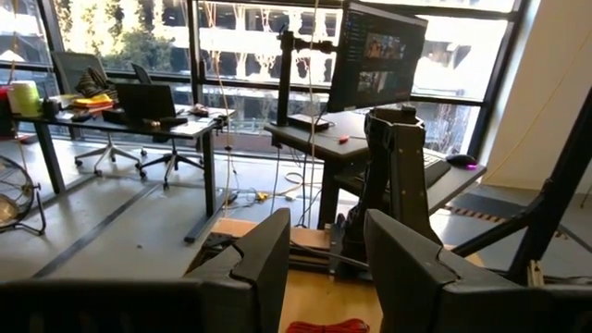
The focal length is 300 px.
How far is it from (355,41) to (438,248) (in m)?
1.058

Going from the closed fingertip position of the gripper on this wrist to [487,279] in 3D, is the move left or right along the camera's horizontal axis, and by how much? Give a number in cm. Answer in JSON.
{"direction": "right", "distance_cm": 2.8}

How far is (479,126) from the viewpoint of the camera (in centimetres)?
332.2

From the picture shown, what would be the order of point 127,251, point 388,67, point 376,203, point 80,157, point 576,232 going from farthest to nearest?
point 80,157 > point 576,232 > point 127,251 > point 388,67 > point 376,203

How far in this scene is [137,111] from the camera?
82.19 inches

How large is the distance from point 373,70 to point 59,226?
95.63 inches

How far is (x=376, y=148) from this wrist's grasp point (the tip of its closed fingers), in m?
0.440

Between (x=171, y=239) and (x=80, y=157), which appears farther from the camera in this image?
(x=80, y=157)

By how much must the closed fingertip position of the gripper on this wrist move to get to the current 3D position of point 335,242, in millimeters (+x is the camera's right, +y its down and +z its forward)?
(85, 174, 679)

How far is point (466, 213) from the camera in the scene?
2736 millimetres

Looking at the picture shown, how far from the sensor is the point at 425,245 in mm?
76

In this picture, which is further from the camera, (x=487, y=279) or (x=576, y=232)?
(x=576, y=232)

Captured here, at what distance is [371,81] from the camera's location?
46.27 inches

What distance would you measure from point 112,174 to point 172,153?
0.616 m

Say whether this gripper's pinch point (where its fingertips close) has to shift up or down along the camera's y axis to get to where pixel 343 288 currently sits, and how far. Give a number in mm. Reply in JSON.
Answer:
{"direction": "down", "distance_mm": 250}

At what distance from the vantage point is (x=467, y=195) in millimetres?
3063

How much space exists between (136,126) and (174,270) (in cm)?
94.6

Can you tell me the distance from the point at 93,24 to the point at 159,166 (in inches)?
67.54

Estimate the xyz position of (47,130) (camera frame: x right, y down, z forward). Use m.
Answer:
(-2.074, -0.319, 2.444)

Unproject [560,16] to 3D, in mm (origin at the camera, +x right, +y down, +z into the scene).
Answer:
(2309, -1357, 2628)

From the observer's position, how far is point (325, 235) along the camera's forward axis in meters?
0.837

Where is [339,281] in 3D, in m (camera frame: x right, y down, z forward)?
(0.095, 0.261, 0.695)

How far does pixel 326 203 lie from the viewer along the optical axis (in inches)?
44.86

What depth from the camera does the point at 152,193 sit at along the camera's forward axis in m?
2.733

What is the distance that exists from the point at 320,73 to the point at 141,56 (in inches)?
79.78

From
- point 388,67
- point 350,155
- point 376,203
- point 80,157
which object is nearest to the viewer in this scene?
point 376,203

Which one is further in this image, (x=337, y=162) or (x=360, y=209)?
(x=337, y=162)
